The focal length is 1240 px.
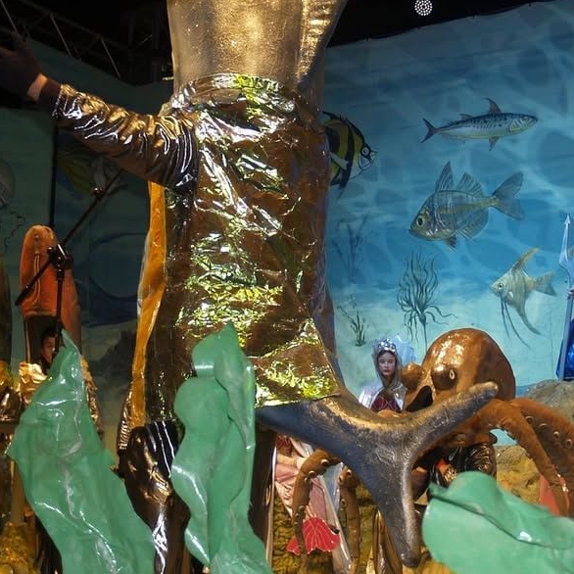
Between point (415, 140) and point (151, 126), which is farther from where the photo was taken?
point (415, 140)

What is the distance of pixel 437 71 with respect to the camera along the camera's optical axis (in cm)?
949

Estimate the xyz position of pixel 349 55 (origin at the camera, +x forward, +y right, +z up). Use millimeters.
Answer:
(9859, 499, 1860)

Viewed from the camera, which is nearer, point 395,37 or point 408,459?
point 408,459

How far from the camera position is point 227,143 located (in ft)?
6.86

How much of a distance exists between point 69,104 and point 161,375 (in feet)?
1.55

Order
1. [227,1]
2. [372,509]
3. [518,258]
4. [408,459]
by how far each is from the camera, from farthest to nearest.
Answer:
[518,258] > [372,509] > [227,1] > [408,459]

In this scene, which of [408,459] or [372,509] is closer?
[408,459]

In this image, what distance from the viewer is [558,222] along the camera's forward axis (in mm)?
8953

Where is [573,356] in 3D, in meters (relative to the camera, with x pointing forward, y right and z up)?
(8.88, 2.05, -0.49)

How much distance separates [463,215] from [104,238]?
314 centimetres

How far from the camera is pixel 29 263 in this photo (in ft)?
18.6

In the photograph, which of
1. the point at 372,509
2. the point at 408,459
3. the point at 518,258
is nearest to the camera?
the point at 408,459

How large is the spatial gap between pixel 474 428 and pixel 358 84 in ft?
18.9

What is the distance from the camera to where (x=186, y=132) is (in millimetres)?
2090

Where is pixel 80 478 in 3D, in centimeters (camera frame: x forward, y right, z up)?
(176, -29, -27)

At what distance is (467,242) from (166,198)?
727 centimetres

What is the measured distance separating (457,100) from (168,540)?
773 centimetres

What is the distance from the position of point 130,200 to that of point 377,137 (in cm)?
230

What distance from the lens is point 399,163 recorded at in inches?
380

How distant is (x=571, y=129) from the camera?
9.00 meters

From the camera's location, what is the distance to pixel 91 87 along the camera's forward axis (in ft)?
32.6

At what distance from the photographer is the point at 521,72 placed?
362 inches
